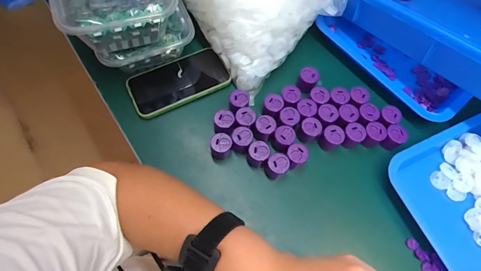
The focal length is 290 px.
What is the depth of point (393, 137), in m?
0.404
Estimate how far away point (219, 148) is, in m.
0.390
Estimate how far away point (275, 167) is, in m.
0.382
